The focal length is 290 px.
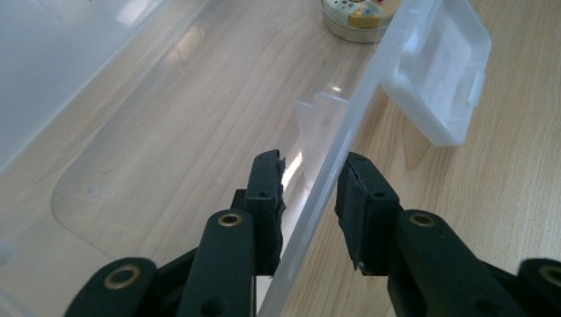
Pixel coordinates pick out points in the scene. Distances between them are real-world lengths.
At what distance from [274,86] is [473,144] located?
5.58 inches

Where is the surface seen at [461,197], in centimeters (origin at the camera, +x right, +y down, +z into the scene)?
(10.9, 2.4, 17.3)

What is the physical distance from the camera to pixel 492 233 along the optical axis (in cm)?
16.3

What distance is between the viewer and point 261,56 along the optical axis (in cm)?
23.2

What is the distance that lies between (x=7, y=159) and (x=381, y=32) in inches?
11.65

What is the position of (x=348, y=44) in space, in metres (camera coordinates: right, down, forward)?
(0.054, -0.092, 0.228)

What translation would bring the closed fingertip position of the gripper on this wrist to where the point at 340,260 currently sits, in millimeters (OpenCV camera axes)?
(25, 51, 50)

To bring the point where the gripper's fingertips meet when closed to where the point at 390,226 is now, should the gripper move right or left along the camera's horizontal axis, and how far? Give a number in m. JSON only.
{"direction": "right", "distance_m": 0.020}

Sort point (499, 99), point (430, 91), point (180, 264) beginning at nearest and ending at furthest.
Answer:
point (180, 264)
point (430, 91)
point (499, 99)

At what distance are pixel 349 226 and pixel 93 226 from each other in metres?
0.174

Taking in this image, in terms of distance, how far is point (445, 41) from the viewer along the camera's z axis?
11.4 centimetres

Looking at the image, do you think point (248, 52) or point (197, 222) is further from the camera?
point (248, 52)

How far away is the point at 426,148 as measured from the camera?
187 mm

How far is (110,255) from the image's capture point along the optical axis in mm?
176

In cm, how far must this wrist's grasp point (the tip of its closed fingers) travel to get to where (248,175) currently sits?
8.3

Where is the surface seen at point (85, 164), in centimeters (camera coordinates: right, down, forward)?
(-14.1, 0.4, 20.5)

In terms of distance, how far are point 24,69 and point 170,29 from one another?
127 millimetres

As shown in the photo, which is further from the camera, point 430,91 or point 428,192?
point 428,192

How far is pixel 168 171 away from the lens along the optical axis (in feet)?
0.646

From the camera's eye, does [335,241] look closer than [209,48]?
Yes

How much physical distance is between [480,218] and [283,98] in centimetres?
14.8

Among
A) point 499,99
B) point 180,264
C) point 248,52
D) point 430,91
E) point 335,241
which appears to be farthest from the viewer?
point 248,52

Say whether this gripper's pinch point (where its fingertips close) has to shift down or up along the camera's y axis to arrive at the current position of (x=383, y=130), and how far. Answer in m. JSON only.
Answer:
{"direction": "up", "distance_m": 0.027}

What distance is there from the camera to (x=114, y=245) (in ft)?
0.586

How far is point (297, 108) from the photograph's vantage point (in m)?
0.206

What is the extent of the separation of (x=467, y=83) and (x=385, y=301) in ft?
0.381

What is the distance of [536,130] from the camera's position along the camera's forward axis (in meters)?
0.186
